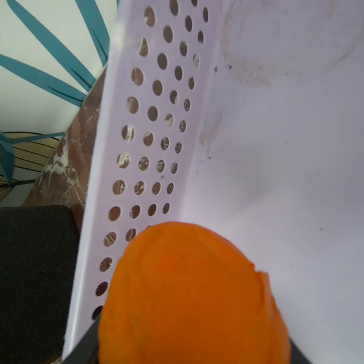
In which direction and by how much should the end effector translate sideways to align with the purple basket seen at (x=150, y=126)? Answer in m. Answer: left 0.022
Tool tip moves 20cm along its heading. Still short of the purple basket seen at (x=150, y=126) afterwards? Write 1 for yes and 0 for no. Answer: 0
